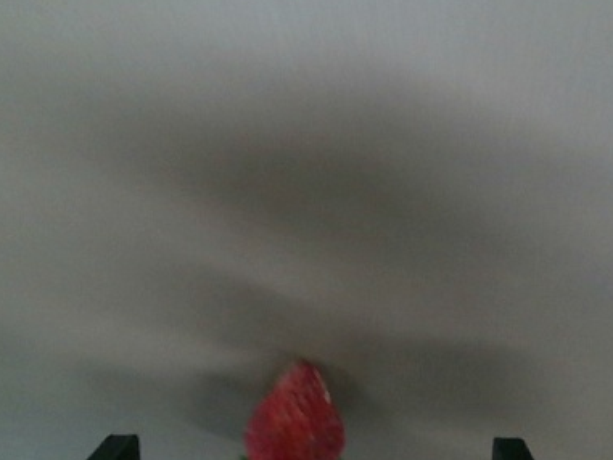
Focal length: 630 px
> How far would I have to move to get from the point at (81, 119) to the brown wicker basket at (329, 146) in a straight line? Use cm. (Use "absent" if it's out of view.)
absent
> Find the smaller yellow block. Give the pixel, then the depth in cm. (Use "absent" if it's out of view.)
absent
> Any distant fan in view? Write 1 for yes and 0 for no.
0
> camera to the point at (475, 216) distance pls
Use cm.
About 18.2 cm.
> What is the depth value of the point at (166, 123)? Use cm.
The point at (166, 123) sits about 17.6 cm away.
